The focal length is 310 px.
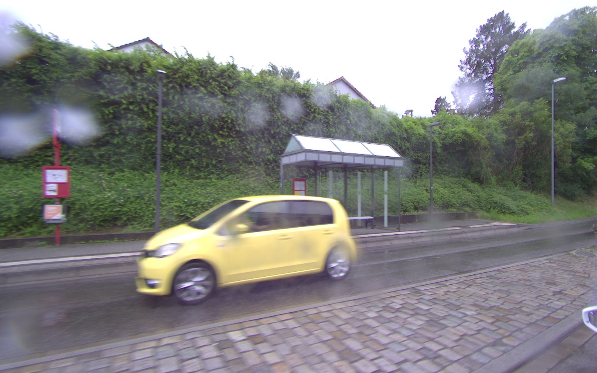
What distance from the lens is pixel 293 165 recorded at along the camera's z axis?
43.7 feet

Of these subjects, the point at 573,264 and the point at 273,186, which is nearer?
the point at 573,264

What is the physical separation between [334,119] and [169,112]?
6.91m

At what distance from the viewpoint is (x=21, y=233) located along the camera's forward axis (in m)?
7.41

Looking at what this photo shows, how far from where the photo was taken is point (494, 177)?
2123 cm

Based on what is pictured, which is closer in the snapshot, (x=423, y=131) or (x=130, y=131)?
(x=130, y=131)

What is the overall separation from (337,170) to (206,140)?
6013 millimetres

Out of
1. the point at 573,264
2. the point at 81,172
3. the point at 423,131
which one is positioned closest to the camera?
the point at 573,264

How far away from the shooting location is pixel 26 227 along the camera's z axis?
25.4ft

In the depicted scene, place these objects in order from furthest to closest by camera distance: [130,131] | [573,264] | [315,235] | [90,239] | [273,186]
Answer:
1. [273,186]
2. [130,131]
3. [90,239]
4. [573,264]
5. [315,235]

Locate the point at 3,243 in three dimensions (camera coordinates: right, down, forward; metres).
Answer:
(-7.03, 1.24, 7.23)

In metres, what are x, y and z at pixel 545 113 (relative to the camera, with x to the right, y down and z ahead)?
(17.08, -5.07, 21.38)

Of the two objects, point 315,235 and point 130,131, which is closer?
point 315,235

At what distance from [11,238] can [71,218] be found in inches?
50.0

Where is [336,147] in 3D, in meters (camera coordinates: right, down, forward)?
(1.14, -1.28, 9.85)

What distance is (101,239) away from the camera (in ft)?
26.7

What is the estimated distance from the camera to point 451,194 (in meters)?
16.4

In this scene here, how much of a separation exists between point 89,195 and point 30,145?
9.87 feet

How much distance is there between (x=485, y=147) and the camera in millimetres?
20573

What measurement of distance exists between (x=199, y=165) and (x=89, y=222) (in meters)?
3.87

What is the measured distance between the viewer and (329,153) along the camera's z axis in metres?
9.59

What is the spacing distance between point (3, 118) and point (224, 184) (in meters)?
6.60

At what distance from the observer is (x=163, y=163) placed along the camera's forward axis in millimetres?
10826
